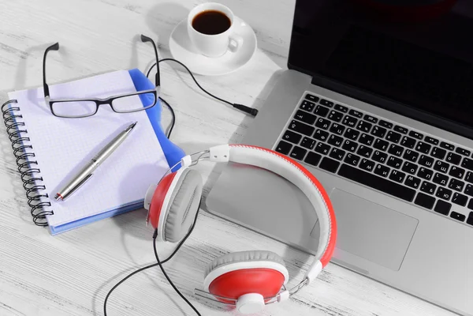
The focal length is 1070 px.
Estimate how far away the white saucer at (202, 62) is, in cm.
139.5
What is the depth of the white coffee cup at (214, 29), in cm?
137.6
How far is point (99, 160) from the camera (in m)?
1.273
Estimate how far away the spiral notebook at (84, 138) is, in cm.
129.6
